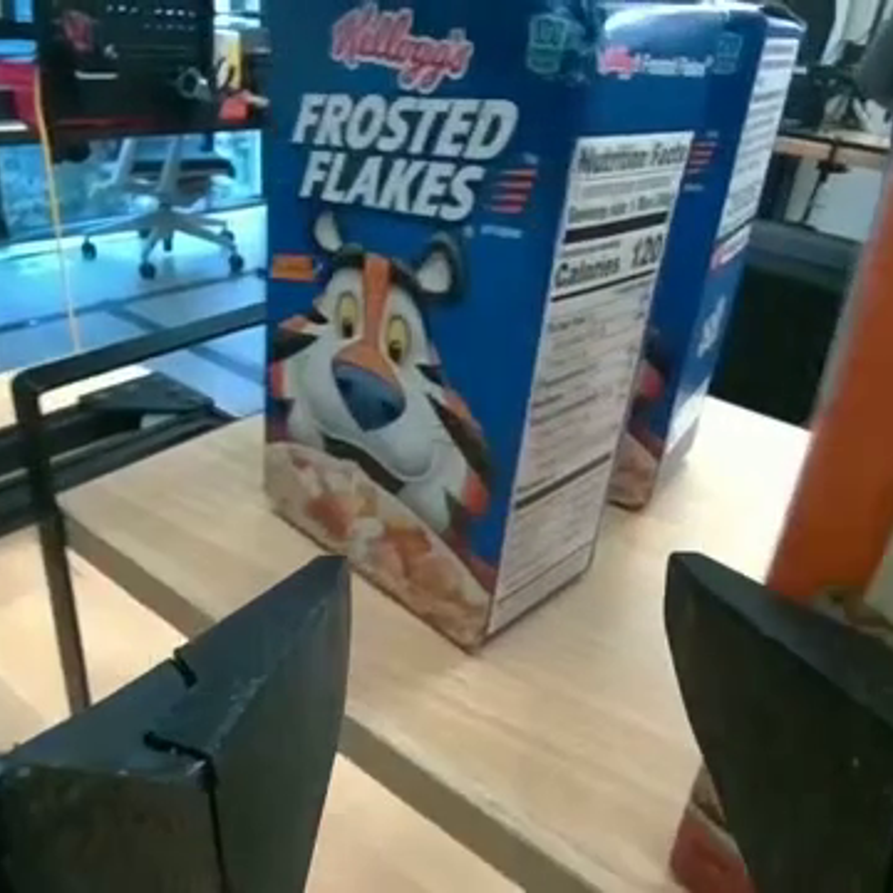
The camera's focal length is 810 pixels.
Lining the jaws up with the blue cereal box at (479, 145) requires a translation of 0.5 cm to the left and 5.6 cm up.
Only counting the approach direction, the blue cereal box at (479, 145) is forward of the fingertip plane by 4.1 cm.
